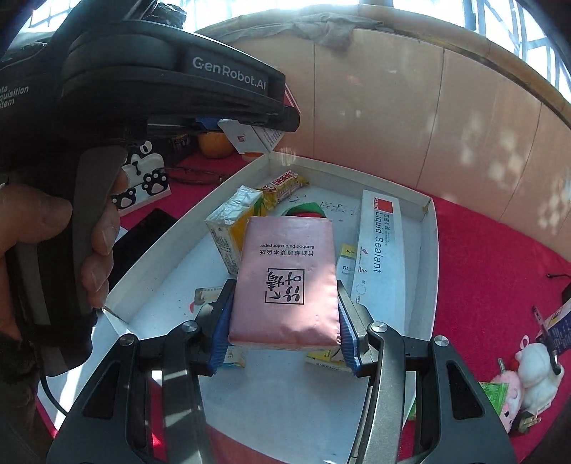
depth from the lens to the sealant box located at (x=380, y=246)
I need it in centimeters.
16.9 centimeters

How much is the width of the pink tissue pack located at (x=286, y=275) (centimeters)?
4.7 centimeters

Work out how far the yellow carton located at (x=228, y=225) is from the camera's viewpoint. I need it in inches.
6.3 inches

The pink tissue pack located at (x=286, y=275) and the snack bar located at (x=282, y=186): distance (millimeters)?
195 millimeters

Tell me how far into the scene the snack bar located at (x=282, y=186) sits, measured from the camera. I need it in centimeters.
28.1 centimeters

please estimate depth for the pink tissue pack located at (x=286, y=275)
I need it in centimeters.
10.4 centimeters

